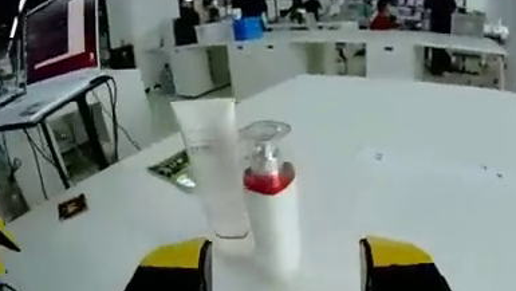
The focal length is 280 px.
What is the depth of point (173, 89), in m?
4.11
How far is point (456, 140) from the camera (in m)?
0.50
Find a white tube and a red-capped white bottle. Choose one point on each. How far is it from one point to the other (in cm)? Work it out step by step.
White tube: pixel (208, 120), depth ≈ 24.2 cm
Red-capped white bottle: pixel (271, 177), depth ≈ 22.5 cm
Gap across the image ≈ 7.3 cm
Depth gap = 24.2 - 22.5 = 1.7 cm
Distance = √(gap across the image² + depth gap²) = √(7.3² + 1.7²) = 7.5 cm
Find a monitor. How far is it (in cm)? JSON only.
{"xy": [62, 28], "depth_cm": 53.9}
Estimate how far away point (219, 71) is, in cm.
401.6
